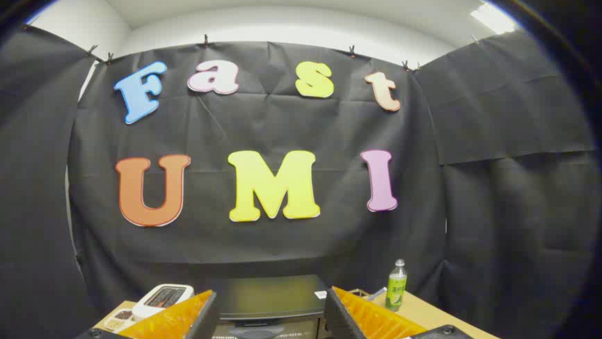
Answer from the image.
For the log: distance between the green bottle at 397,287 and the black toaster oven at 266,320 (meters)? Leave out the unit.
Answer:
0.452
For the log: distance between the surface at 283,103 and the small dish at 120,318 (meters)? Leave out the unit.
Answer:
1.085
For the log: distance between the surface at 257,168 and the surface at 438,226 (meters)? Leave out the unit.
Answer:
0.936
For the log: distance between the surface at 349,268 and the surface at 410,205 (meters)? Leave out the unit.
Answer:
0.448
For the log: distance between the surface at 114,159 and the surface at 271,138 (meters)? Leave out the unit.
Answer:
0.649
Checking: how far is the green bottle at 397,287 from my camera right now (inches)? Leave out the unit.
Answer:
22.2
